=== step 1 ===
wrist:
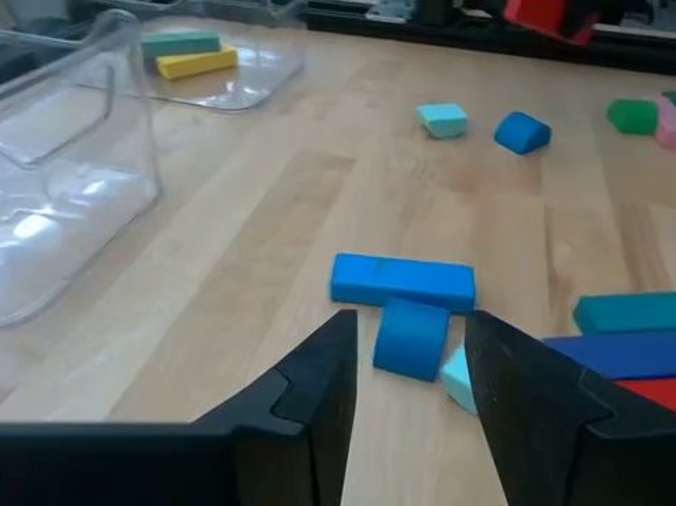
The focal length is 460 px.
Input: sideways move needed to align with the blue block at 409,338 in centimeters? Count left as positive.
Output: -0.9
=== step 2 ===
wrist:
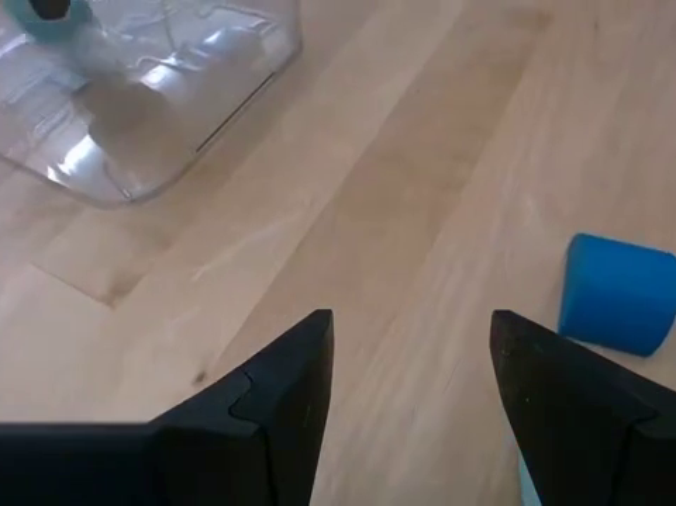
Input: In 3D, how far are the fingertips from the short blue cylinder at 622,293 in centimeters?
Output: 7.9
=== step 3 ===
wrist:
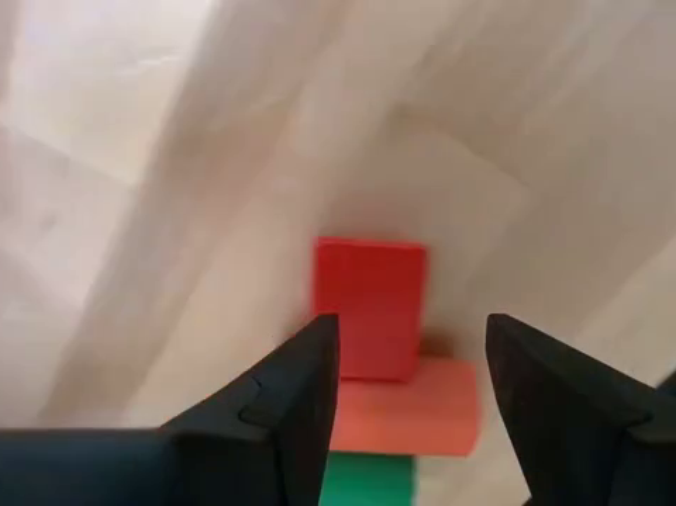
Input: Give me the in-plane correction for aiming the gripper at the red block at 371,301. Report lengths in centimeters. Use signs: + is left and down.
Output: 0.9, -0.4
